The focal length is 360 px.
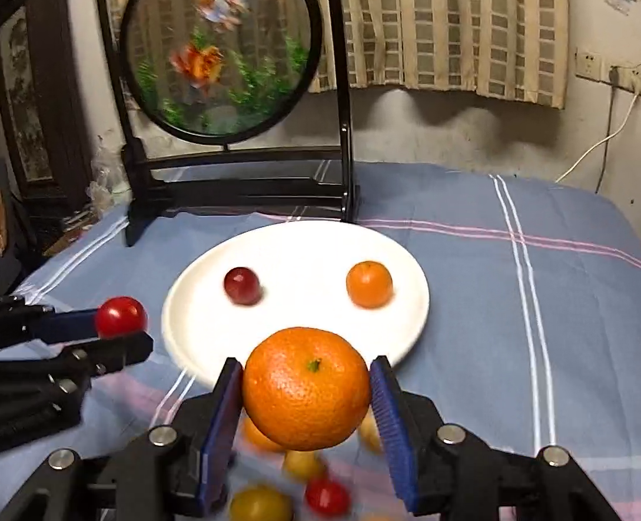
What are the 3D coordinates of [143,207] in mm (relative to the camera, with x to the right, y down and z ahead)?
(-292, -90, 545)

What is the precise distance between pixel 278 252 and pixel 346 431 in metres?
0.335

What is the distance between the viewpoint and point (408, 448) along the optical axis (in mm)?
69

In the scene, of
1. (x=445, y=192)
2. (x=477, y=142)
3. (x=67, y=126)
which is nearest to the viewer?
(x=445, y=192)

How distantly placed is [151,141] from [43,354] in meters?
1.204

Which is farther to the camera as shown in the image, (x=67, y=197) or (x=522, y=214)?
(x=67, y=197)

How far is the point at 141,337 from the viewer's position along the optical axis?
0.558 ft

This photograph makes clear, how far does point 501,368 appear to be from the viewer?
272mm

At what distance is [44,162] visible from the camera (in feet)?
4.176

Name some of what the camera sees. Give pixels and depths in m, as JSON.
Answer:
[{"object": "orange", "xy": [306, 388], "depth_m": 0.102}]

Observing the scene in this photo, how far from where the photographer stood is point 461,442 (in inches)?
2.71

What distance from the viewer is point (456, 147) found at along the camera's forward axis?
1.003 m

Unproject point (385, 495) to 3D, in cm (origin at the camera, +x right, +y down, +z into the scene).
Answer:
(4.5, 15.8, 20.5)

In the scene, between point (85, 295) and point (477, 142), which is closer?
point (85, 295)

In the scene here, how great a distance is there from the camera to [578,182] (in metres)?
0.877

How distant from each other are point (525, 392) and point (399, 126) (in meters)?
0.934

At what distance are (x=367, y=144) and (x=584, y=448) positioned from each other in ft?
3.400

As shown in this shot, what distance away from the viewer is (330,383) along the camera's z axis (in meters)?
0.104
